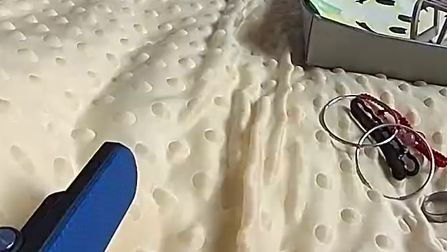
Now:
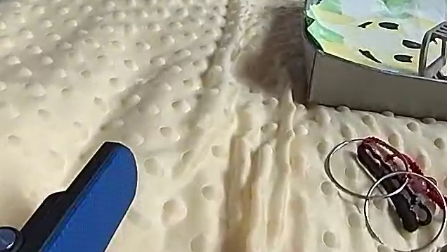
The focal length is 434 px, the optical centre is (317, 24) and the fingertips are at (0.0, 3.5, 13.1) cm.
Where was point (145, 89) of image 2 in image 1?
[153, 49]
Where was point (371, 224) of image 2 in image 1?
[362, 170]
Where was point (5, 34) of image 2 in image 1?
out of view
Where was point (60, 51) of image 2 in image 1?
[74, 14]
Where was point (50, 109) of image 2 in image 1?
[66, 58]
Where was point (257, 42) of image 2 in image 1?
[259, 13]
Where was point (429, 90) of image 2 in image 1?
[419, 53]
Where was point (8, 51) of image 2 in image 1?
[25, 12]
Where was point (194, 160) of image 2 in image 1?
[198, 107]
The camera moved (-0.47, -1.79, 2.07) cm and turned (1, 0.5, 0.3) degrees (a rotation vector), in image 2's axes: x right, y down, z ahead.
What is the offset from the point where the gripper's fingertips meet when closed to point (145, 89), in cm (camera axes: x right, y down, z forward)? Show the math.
Same point in image 1: (153, 49)
Lens distortion: too large to triangulate
Estimated depth ≈ 24.1 cm
Right of the camera ≈ -10.2 cm
Down from the camera ≈ 3.9 cm
From the fingertips = (right, down, depth) - fingertips = (-10.2, 3.9, 24.1) - (0.0, 3.5, 13.1) = (-10.2, 0.4, 11.0) cm
Would the fingertips close on that exact spot? no
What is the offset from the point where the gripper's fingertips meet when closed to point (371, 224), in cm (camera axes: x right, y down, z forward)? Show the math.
Same point in image 1: (362, 170)
Lens distortion: too large to triangulate
Estimated depth ≈ 19.4 cm
Right of the camera ≈ 2.6 cm
Down from the camera ≈ 9.7 cm
From the fingertips = (right, down, depth) - fingertips = (2.6, 9.7, 19.4) - (0.0, 3.5, 13.1) = (2.6, 6.2, 6.3) cm
Would the fingertips close on that exact spot? no
